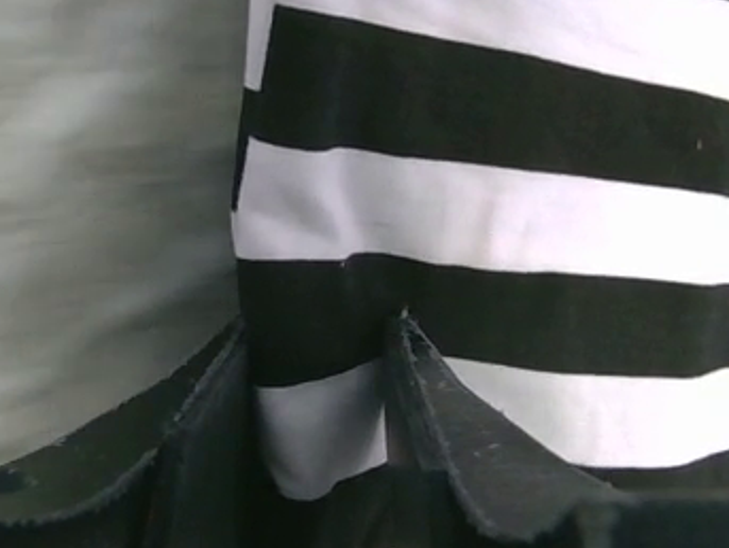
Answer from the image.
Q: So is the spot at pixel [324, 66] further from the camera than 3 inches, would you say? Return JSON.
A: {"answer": true}
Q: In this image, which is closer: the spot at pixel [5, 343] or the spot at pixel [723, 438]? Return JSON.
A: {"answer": "spot at pixel [5, 343]"}
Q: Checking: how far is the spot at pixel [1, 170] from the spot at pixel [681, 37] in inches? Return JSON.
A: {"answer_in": 5.0}
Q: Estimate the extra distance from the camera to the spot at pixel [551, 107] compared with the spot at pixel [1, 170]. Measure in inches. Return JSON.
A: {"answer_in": 1.3}
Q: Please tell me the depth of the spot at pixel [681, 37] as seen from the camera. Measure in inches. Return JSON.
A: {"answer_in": 6.4}
